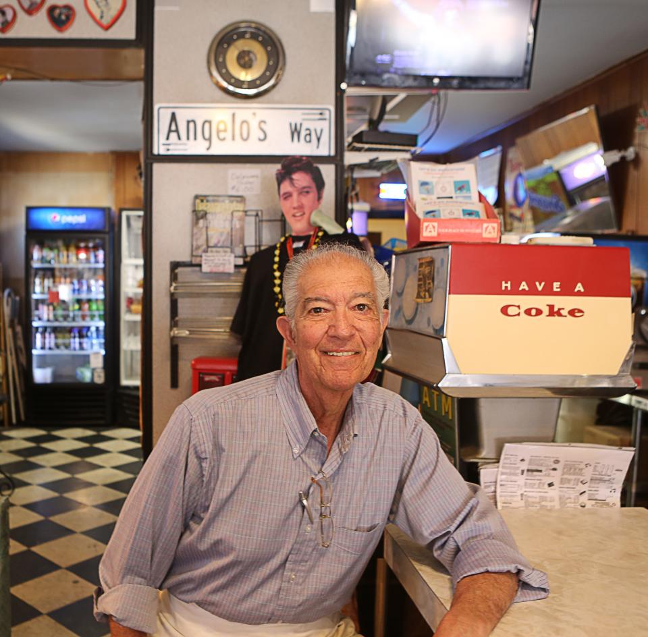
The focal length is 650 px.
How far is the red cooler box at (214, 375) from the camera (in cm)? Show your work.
Endpoints: (191, 375), (236, 375)
True size ~ 20.7 cm
Apparent size = 236 - 191 = 45 px
Distance = focal length * true size / apparent size = 650 * 20.7 / 45 = 299.0 cm
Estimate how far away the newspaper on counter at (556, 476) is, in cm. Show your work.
Endpoints: (496, 475), (625, 477)
True size ~ 32.7 cm
Apparent size = sqrt((625 - 496)**2 + (477 - 475)**2) = 129 px
Distance = focal length * true size / apparent size = 650 * 32.7 / 129 = 164.8 cm
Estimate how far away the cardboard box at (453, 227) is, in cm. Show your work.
Endpoints: (405, 225), (500, 220)
True size ~ 24.8 cm
Apparent size = sqrt((500 - 405)**2 + (225 - 220)**2) = 95 px
Distance = focal length * true size / apparent size = 650 * 24.8 / 95 = 169.7 cm
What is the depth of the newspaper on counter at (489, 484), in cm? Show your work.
Endpoints: (497, 463), (494, 504)
True size ~ 10.6 cm
Apparent size = sqrt((497 - 494)**2 + (504 - 463)**2) = 41 px
Distance = focal length * true size / apparent size = 650 * 10.6 / 41 = 168.0 cm
